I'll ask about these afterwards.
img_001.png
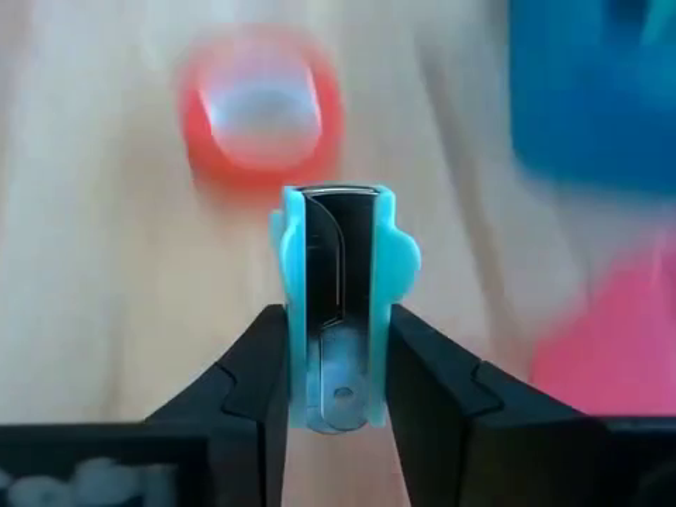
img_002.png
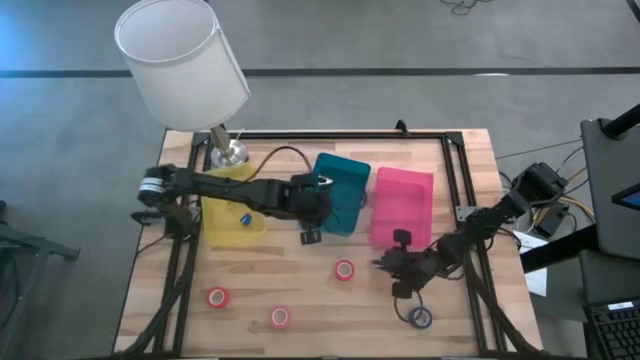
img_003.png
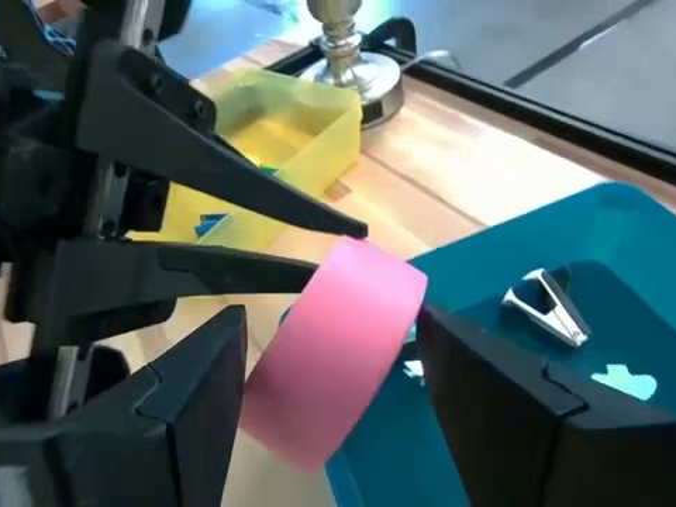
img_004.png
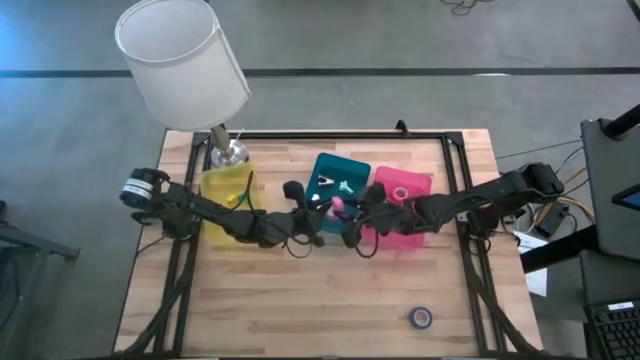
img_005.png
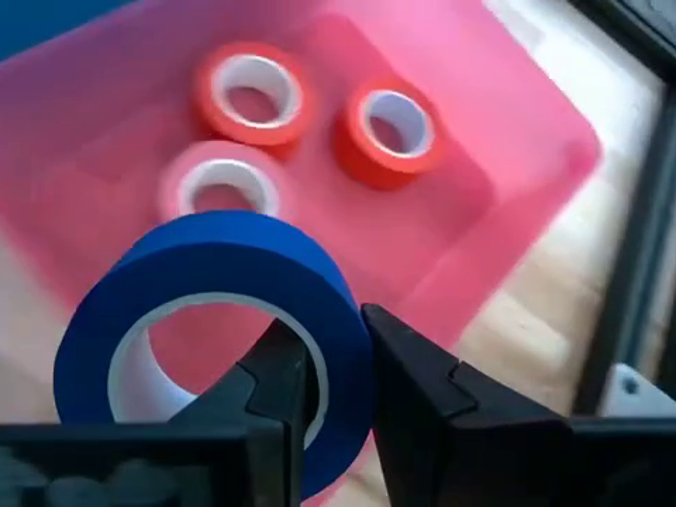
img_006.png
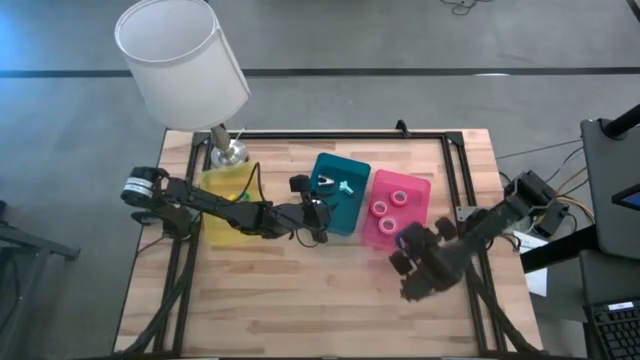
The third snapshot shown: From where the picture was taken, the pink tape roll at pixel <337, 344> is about 102 mm away.
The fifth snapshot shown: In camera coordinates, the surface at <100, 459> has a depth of 32 mm.
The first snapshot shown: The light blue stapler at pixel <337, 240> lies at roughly 93 mm from the camera.
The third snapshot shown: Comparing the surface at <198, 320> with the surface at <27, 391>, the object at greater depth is the surface at <198, 320>.
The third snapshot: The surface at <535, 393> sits 67 mm from the camera.
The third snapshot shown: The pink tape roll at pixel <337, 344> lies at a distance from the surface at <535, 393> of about 45 mm.
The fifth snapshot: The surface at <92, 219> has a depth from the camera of 211 mm.
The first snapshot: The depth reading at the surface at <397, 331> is 90 mm.
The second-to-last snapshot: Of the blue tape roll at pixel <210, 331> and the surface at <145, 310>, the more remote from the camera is the blue tape roll at pixel <210, 331>.
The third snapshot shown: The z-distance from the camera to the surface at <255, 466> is 296 mm.
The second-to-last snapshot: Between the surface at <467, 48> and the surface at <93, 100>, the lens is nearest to the surface at <93, 100>.
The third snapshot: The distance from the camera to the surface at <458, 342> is 87 mm.
